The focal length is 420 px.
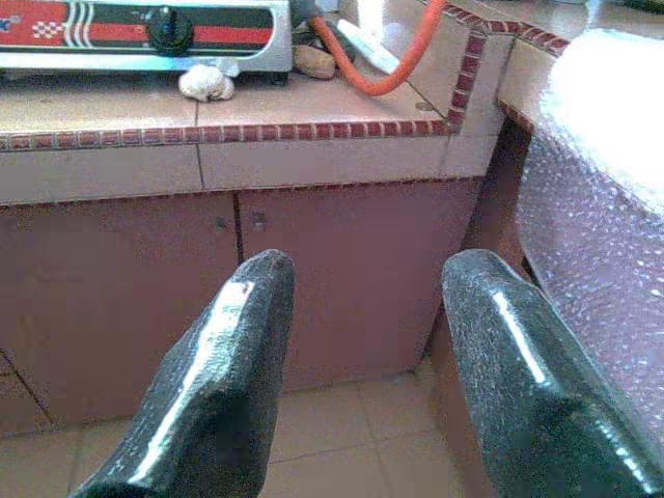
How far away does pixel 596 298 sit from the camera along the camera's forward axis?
0.35m

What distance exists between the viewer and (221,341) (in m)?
0.06

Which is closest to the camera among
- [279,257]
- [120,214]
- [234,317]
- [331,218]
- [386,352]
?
[234,317]

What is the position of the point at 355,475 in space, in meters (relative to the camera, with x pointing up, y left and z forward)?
(-0.437, -0.045, 0.786)

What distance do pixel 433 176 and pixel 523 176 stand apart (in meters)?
0.11

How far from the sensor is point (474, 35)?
16.17 inches

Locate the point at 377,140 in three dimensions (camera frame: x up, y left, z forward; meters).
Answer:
(0.109, -0.048, 0.445)

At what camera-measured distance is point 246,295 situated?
73 millimetres

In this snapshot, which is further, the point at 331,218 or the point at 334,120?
the point at 331,218

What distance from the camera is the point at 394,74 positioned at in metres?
0.43

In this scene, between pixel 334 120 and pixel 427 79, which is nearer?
pixel 334 120

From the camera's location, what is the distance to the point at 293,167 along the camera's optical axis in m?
0.44

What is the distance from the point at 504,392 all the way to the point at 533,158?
1.238 feet

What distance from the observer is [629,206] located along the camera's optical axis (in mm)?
294

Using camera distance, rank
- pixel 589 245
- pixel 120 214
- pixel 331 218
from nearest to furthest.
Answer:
pixel 589 245, pixel 120 214, pixel 331 218

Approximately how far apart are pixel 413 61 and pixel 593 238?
0.23 meters

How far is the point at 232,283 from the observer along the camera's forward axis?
7.7 centimetres

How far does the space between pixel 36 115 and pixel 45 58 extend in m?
0.07

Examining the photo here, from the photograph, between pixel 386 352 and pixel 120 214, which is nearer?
pixel 120 214

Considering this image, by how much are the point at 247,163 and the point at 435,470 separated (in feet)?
2.29

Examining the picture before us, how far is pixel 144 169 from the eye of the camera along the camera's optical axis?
407mm

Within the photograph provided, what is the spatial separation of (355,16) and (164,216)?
0.48 m

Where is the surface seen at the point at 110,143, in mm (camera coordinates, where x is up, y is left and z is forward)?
(91, 203, 386)
